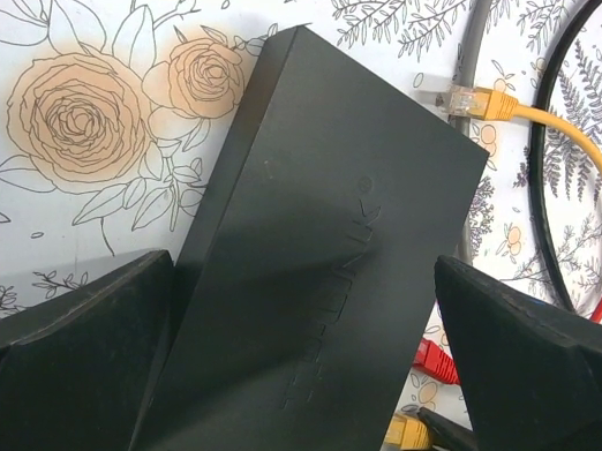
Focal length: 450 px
1. A puck slides from the yellow plug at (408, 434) horizontally toward the right border of the image. Will it go over the image's central vertical line?
no
2. After spinning the image half a turn, is the yellow plug on the right-hand side?
no
